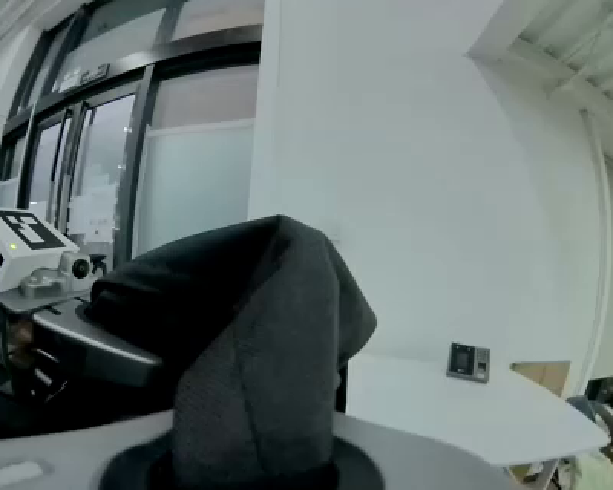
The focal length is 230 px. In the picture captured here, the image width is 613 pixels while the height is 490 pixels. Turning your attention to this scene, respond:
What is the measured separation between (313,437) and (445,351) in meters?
1.178

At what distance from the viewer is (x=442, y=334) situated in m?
0.980

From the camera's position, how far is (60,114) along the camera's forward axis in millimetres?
1276

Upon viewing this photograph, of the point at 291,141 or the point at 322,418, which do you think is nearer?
the point at 322,418

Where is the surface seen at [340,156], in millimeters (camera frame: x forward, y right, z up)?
(1038, 159, 385)

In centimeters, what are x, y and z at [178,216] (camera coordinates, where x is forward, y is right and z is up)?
(130.7, -78.4, 20.2)

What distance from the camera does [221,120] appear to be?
1.381 metres

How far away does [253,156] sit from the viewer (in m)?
1.005

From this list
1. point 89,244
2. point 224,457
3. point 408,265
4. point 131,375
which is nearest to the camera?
point 224,457

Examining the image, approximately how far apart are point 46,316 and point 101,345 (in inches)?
2.09

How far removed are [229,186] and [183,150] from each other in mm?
429

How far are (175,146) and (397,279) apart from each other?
1515 millimetres

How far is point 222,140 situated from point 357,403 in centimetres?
149.9

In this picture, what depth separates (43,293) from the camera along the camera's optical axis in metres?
0.100

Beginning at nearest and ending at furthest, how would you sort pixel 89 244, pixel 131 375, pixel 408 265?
pixel 131 375, pixel 408 265, pixel 89 244

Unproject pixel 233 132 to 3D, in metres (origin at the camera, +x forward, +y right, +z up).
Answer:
(1.361, -0.418, 0.718)

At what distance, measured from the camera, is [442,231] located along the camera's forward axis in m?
1.030

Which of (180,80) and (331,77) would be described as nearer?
(331,77)

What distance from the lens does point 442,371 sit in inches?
31.83

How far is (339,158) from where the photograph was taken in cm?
103.6

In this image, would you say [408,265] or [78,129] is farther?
[78,129]

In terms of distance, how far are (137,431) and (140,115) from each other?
187.8 centimetres

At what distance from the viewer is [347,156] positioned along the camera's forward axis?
3.409 feet
